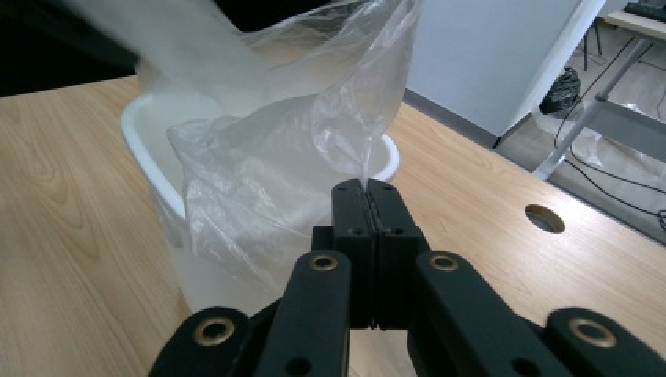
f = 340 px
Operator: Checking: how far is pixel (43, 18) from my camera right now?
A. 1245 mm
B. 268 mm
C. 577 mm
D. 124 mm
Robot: D
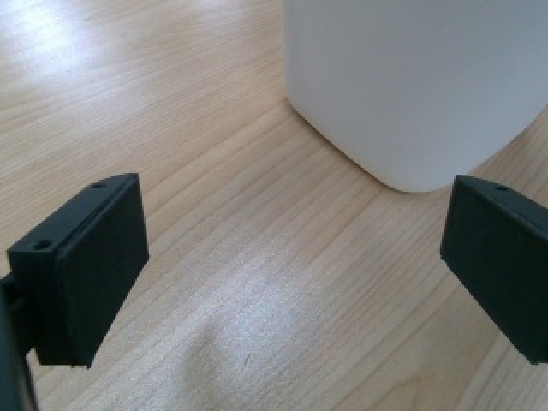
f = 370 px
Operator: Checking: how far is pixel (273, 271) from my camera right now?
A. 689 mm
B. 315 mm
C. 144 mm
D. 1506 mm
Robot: C
